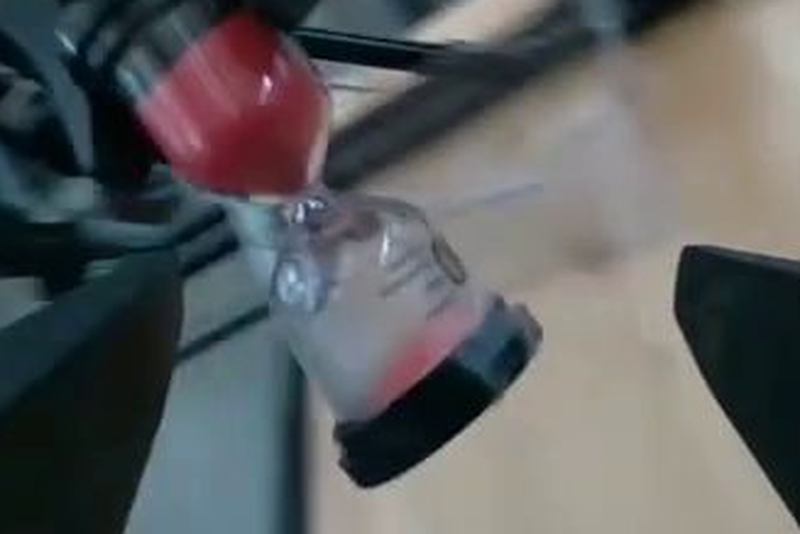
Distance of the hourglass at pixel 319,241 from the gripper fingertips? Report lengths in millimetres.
42 mm.
